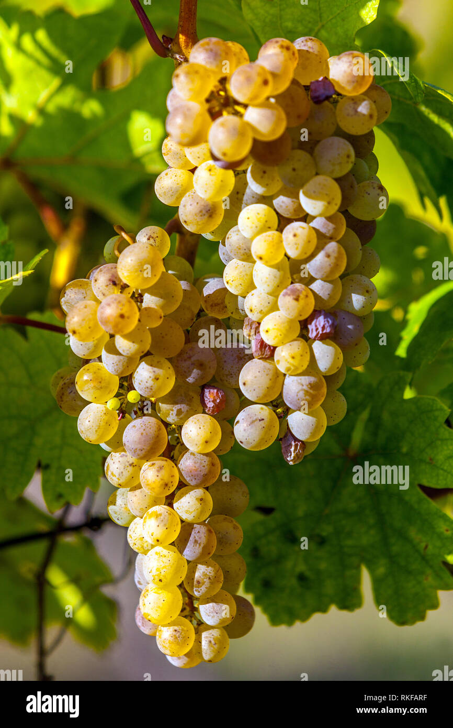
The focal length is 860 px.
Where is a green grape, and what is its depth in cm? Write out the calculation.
Position in the image: (350, 73)
Edge pixels: (333, 55), (365, 89)
Size in pixels = √((365 - 333)² + (89 - 55)²) = 47 px
Actual size ≈ 1.5 cm
Distance = focal length × actual size / size in pixels = 860 × 1.5 / 47 = 27.4 cm
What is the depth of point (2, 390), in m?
0.40
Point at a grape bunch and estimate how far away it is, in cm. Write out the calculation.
Position in the image: (160, 441)
Edge pixels: (116, 237), (207, 660)
Size in pixels = √((207 - 116)² + (660 - 237)²) = 433 px
Actual size ≈ 15.4 cm
Distance = focal length × actual size / size in pixels = 860 × 15.4 / 433 = 30.6 cm
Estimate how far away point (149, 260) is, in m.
0.28
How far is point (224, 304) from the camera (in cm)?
31.5
